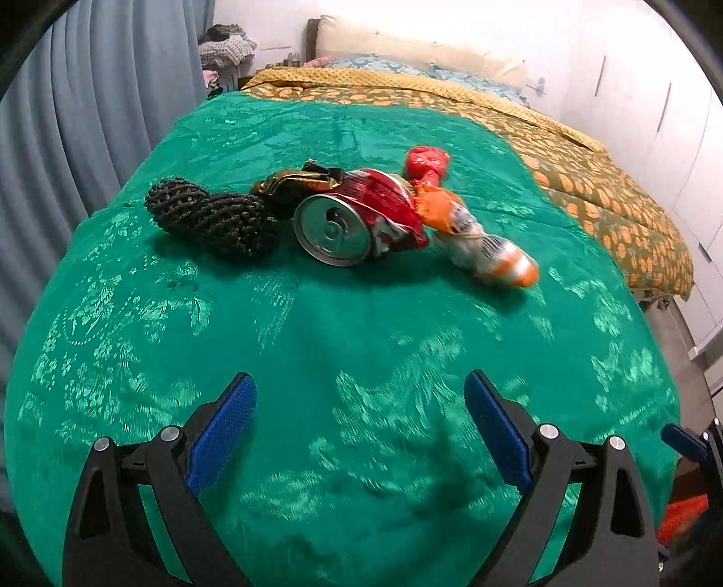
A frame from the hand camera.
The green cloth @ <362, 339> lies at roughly 15.8 cm from the camera.
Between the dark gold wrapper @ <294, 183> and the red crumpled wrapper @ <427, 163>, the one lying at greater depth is the red crumpled wrapper.
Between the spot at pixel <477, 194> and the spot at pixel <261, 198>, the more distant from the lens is the spot at pixel <477, 194>.
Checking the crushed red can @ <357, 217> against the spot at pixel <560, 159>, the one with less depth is the crushed red can @ <357, 217>.
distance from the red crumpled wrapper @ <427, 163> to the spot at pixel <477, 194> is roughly 7.7 cm
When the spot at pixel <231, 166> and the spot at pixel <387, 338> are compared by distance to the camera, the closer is the spot at pixel <387, 338>.
